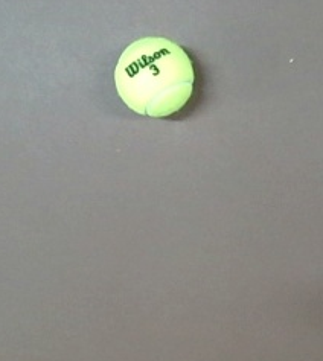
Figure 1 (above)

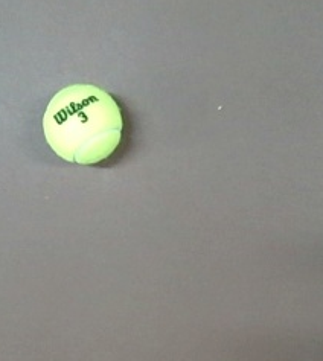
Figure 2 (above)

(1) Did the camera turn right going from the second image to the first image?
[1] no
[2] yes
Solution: [1]
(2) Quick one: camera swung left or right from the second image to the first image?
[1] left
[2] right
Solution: [1]
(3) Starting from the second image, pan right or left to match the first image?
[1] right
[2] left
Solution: [2]
